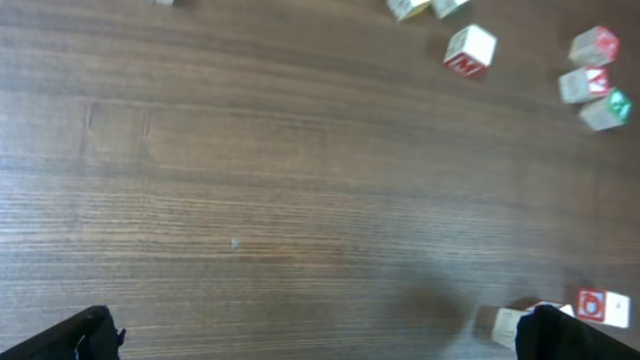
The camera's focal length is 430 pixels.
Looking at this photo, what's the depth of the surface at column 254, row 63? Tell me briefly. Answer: The estimated depth of the surface at column 254, row 63 from the camera is 33.5 centimetres.
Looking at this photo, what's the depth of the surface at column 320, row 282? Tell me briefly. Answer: The estimated depth of the surface at column 320, row 282 from the camera is 32.6 centimetres.
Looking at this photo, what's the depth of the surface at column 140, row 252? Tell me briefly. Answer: The estimated depth of the surface at column 140, row 252 from the camera is 28.6 centimetres.
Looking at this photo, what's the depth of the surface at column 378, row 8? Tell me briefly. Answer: The estimated depth of the surface at column 378, row 8 from the camera is 38.4 centimetres.
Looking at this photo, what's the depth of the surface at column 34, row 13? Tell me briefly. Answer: The estimated depth of the surface at column 34, row 13 from the camera is 28.5 centimetres.
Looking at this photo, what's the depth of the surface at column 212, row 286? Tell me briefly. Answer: The estimated depth of the surface at column 212, row 286 from the camera is 29.9 centimetres.
